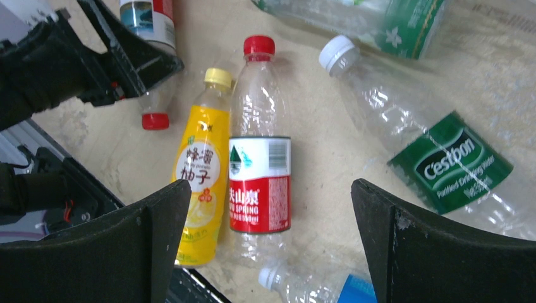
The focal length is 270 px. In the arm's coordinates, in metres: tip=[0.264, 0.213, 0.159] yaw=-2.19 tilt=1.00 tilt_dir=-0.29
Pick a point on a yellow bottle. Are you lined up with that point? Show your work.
Yellow bottle: at (201, 161)
Going straight down, the gripper lands at: (335, 174)
Offset right in the picture ≈ -0.125 m
Offset up in the picture ≈ 0.013 m
Picture right, in the arm's axes = (cos(yaw), sin(yaw)) = (cos(-2.19), sin(-2.19)) = (-0.580, -0.814)
Picture up, in the arm's axes = (-sin(yaw), cos(yaw)) = (0.814, -0.580)
Move = offset right × picture right + offset up × picture up = -0.125 × (-0.580, -0.814) + 0.013 × (0.814, -0.580) = (0.083, 0.094) m
New position = tip + move = (0.264, 0.213) + (0.083, 0.094) = (0.347, 0.307) m
Distance to move = √(0.083² + 0.094²) = 0.125 m
Lined up (within 0.02 m)? 0.125 ≥ 0.02, so no
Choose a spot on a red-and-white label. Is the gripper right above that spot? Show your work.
Red-and-white label: at (259, 154)
Going straight down, the gripper lands at: (335, 174)
Offset right in the picture ≈ -0.054 m
Offset up in the picture ≈ 0.019 m
Picture right, in the arm's axes = (cos(yaw), sin(yaw)) = (cos(-2.19), sin(-2.19)) = (-0.580, -0.814)
Picture up, in the arm's axes = (-sin(yaw), cos(yaw)) = (0.814, -0.580)
Move = offset right × picture right + offset up × picture up = -0.054 × (-0.580, -0.814) + 0.019 × (0.814, -0.580) = (0.047, 0.033) m
New position = tip + move = (0.264, 0.213) + (0.047, 0.033) = (0.311, 0.246) m
Distance to move = √(0.047² + 0.033²) = 0.057 m
Lined up (within 0.02 m)? 0.057 ≥ 0.02, so no
